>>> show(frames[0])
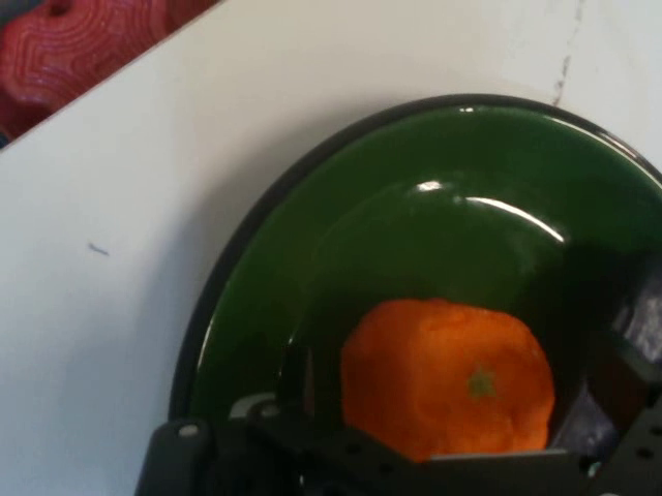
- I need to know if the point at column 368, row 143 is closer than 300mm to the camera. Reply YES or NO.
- YES
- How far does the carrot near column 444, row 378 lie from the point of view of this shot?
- ~180mm
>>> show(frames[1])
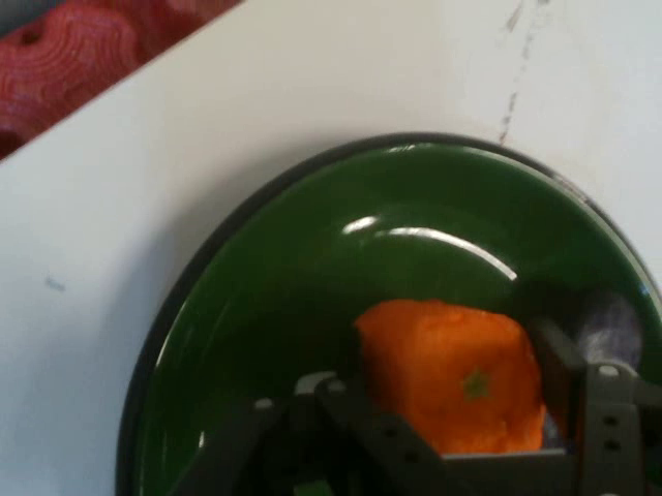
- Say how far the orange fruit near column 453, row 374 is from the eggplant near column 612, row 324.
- ~107mm
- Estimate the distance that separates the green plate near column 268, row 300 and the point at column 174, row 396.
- ~47mm
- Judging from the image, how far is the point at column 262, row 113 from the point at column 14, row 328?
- ~115mm
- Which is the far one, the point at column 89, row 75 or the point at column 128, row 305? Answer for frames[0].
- the point at column 89, row 75
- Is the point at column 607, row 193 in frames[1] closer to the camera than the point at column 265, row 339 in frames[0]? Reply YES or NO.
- NO
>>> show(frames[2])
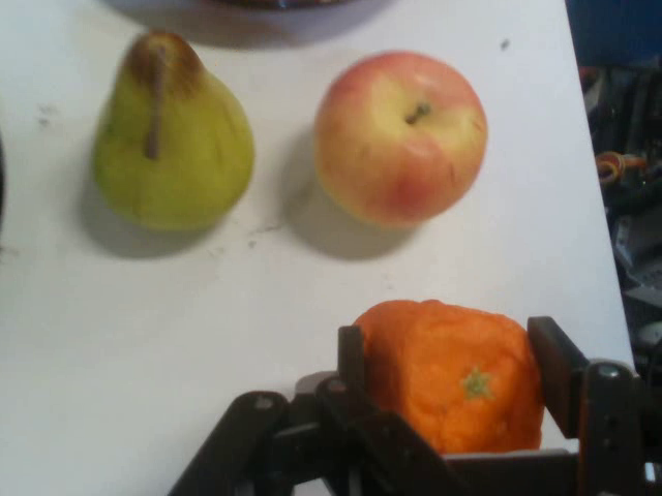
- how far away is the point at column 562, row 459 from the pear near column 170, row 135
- ~190mm
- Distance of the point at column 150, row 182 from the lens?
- ~259mm
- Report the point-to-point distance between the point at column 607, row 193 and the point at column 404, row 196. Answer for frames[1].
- ~119mm
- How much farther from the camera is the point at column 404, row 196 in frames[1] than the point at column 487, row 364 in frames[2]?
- 82mm
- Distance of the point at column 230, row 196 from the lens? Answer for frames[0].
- ~217mm
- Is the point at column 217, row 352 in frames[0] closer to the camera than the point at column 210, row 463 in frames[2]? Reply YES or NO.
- NO
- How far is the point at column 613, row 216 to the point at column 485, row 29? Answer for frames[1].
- ~107mm
